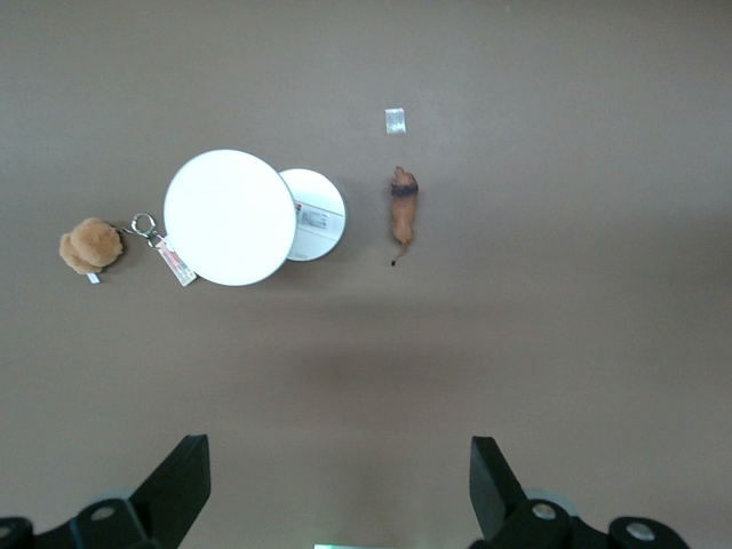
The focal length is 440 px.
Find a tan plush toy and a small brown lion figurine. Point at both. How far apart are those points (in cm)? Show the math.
Tan plush toy: pixel (93, 246), depth ≈ 57.5 cm
Small brown lion figurine: pixel (405, 189), depth ≈ 52.8 cm
Difference across the image ≈ 40.9 cm
Depth difference = 57.5 − 52.8 = 4.7 cm
Straight-line distance = √(difference across the image² + depth difference²) = √(40.9² + 4.7²) = 41.2 cm
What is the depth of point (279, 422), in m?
0.655
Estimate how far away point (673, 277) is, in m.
0.601
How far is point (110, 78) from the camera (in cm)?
57.6
